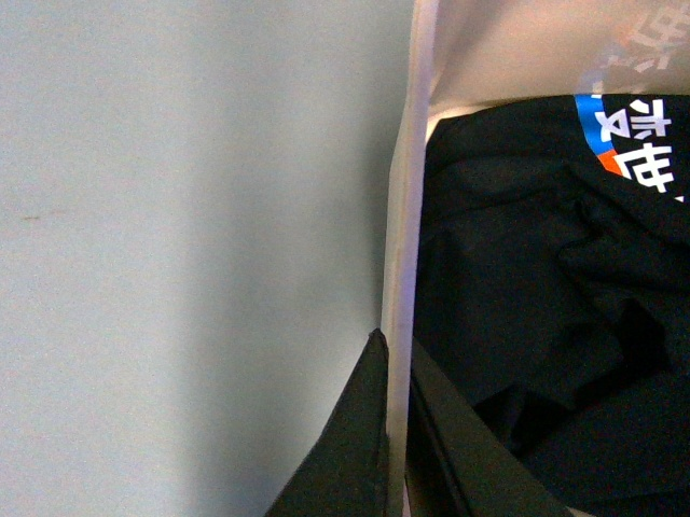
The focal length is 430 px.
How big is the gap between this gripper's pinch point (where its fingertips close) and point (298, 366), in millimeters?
244

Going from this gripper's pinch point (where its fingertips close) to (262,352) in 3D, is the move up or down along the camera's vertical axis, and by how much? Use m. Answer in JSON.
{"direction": "down", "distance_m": 0.050}

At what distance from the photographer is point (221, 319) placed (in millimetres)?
339

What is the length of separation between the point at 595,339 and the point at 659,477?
0.250 feet

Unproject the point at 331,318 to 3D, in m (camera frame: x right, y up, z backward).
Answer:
(-0.010, -0.041, -0.333)

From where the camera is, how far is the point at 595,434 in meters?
0.234

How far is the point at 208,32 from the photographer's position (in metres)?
0.349

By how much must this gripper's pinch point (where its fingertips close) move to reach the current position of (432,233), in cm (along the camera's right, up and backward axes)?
(4.1, 3.7, -15.1)

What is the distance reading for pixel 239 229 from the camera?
341mm

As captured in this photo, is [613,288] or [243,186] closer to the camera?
[613,288]

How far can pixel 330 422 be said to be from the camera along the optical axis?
7.0 cm

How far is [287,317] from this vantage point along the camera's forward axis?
336 mm

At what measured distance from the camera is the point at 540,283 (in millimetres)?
249

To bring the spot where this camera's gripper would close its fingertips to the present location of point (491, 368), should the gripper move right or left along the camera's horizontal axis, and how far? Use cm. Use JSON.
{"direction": "right", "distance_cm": 7.3}

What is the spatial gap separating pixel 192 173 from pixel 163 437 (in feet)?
0.693

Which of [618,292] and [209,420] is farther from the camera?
[209,420]

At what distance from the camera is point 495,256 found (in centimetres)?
24.9

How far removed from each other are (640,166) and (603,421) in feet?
0.479

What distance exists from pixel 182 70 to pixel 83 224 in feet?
0.491

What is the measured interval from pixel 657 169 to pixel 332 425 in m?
0.265

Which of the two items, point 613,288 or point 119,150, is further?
point 119,150

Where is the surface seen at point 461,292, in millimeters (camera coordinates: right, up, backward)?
(68, -16, -248)

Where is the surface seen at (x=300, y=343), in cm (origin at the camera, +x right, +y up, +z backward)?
(-3.4, -6.1, -33.4)

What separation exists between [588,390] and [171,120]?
353 mm

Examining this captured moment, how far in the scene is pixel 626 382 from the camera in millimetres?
242
